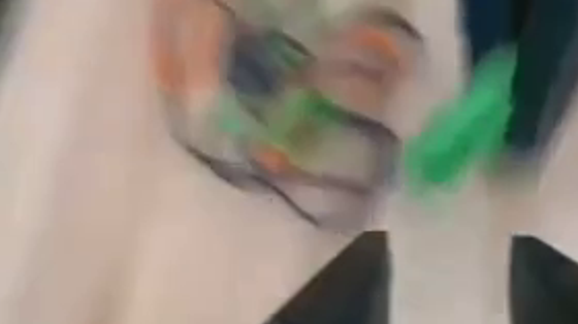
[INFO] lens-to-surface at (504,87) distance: 123 millimeters.
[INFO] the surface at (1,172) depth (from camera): 301 millimeters.
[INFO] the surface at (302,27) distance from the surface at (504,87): 167 millimeters.
